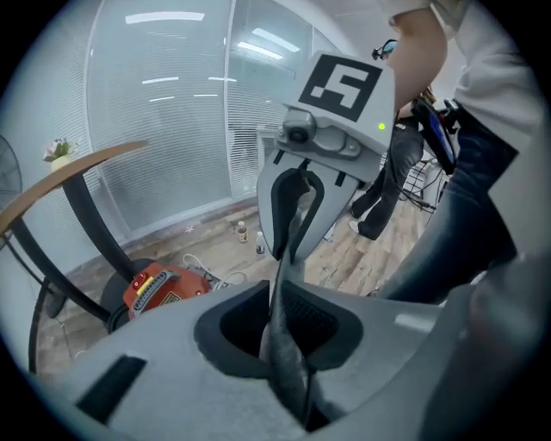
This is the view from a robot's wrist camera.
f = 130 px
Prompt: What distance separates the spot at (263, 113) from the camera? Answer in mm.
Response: 1125 millimeters

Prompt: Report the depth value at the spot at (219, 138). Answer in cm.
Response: 100.4 centimeters

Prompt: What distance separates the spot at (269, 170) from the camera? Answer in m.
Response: 0.129 meters

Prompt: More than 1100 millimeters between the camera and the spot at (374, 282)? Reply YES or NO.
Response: NO

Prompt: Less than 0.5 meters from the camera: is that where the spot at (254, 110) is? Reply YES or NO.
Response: NO

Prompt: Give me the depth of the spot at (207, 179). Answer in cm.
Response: 112.4 centimeters

